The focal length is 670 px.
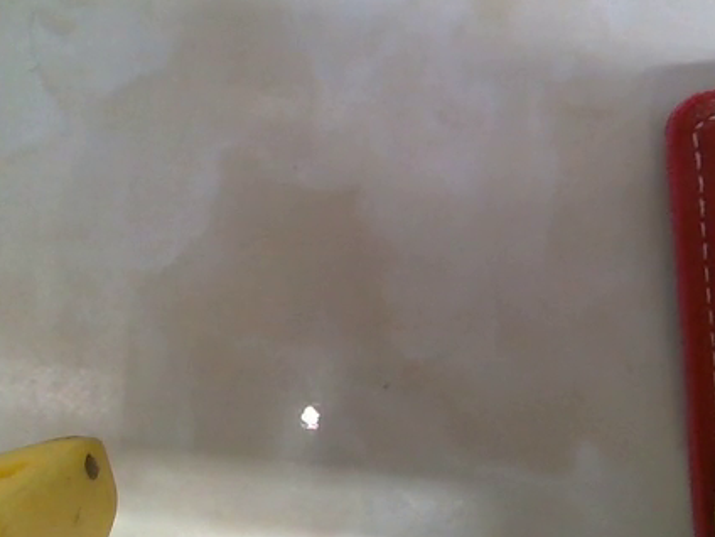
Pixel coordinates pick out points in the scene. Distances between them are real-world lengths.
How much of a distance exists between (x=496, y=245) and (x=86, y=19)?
65mm

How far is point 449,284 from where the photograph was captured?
0.306 feet

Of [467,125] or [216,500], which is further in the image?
[216,500]

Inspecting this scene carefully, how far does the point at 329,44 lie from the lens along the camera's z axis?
0.09 meters

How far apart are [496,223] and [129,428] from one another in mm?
66

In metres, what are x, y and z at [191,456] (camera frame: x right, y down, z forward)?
(-0.026, 0.029, 0.108)

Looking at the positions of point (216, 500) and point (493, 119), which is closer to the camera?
point (493, 119)

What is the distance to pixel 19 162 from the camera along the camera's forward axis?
0.10 meters

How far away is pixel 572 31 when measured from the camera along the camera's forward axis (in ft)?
0.27

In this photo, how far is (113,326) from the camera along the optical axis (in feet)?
0.34

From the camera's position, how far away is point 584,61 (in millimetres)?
83

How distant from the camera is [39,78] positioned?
9.7cm

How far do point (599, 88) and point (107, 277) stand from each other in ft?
0.25

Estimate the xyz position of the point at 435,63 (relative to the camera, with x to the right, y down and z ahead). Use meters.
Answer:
(0.010, -0.027, 0.086)

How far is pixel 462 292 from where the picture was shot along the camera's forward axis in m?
0.09

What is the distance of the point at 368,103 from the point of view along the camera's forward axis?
8.9cm

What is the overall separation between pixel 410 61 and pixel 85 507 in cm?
7.3

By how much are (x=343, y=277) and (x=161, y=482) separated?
0.150 feet

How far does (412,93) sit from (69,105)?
4.9cm

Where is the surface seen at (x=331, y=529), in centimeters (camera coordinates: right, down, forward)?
(-0.4, 4.1, 10.6)
